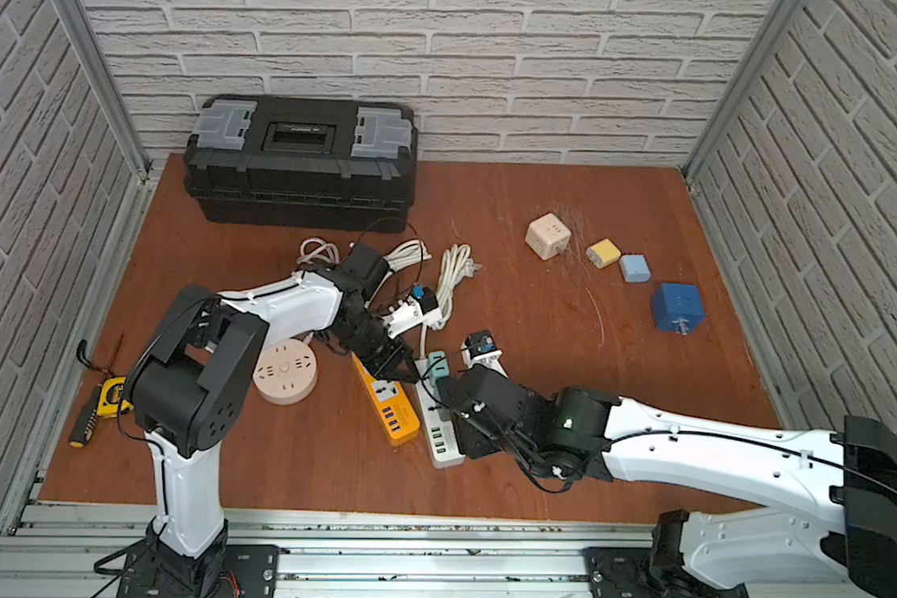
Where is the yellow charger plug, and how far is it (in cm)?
(602, 254), 107.3 cm
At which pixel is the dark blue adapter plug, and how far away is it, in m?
(677, 308), 0.963 m
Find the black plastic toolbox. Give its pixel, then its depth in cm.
(294, 164), 99.8 cm
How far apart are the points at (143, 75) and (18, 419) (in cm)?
62.9
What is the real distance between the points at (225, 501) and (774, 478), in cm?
67.4
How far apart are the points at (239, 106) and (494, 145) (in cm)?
53.2
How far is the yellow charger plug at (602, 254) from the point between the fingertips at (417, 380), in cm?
43.5
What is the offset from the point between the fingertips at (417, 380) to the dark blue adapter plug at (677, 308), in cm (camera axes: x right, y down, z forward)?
43.6, -10.0, 6.9
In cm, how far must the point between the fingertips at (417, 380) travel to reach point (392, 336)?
10.5
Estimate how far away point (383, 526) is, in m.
0.828
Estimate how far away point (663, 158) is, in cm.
125.8
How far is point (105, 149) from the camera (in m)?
1.137
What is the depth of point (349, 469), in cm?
84.9
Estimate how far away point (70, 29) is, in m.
0.984
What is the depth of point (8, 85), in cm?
83.9
